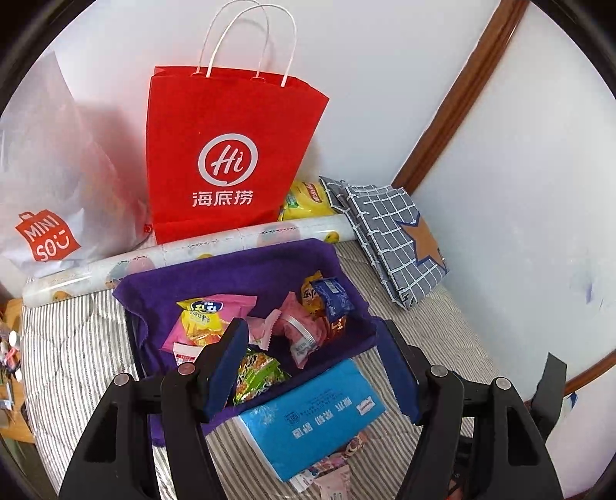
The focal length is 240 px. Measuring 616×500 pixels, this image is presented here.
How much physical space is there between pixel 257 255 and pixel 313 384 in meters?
0.21

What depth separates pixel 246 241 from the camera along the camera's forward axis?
1.173ft

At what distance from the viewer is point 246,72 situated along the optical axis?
25.3cm

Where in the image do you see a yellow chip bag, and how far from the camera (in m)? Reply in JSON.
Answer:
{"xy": [308, 200], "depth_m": 0.487}

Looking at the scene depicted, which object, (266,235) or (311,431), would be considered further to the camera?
(266,235)

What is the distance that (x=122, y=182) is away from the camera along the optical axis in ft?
0.83

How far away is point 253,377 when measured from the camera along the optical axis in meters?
0.22

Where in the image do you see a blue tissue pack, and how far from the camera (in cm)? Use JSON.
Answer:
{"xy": [308, 419], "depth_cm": 20.7}

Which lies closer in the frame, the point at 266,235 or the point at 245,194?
the point at 245,194

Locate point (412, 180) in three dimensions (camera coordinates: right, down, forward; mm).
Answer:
(317, -261, 680)

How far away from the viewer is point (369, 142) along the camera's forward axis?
1.734 feet

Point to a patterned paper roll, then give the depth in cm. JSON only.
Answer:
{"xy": [185, 250], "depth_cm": 30.3}

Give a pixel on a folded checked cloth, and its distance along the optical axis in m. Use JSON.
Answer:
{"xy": [397, 239], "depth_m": 0.535}

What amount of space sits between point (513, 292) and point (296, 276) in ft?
1.92

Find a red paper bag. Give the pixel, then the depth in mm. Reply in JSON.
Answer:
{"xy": [227, 154], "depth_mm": 278}

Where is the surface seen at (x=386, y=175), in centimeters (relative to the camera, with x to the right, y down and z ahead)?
(22.8, -26.8, 67.8)

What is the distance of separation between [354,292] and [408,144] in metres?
0.50

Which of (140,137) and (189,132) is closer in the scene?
(189,132)

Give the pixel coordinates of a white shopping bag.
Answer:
[50, 215]

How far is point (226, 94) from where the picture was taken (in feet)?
0.68

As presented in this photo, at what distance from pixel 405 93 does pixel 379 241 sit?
1.221 feet

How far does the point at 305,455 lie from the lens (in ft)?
0.59

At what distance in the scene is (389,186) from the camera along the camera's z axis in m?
0.61
